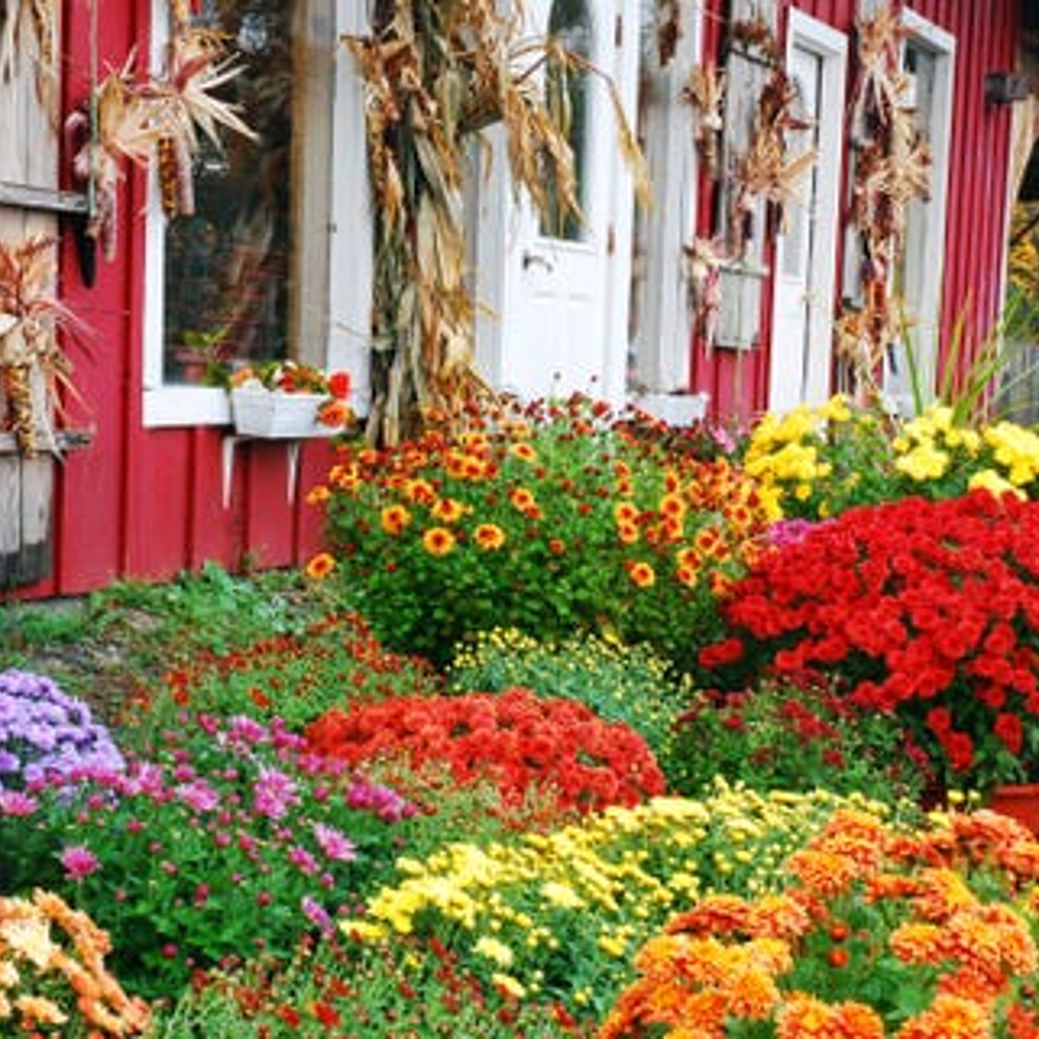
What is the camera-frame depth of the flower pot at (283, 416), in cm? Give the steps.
Edge pixels: (233, 428), (336, 428)
True span parallel to the image plane ≈ 29.8 cm
Apparent span = 336 − 233 = 103 px
Focal length ≈ 2110 px
Depth = focal length × true span / apparent span = 2110 × 29.8 / 103 = 610.5 cm
